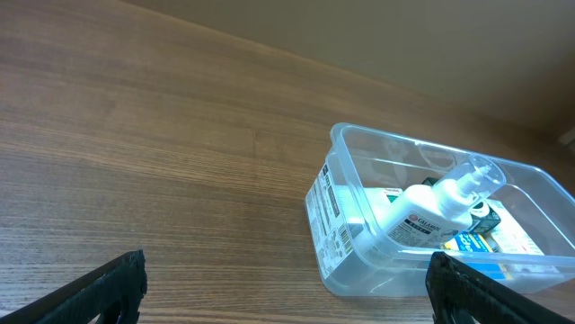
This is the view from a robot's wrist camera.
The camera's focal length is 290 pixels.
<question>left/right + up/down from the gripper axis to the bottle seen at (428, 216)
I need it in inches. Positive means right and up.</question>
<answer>[4.3, -2.5]</answer>
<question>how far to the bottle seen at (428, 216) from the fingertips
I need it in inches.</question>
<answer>6.7</answer>
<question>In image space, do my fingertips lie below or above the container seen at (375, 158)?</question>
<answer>Below</answer>
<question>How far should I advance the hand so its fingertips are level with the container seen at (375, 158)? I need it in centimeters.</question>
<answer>20.4</answer>
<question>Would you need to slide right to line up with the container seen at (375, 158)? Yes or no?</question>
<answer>Yes</answer>
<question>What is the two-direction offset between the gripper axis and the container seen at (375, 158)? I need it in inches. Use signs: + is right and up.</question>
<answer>[3.6, -2.3]</answer>
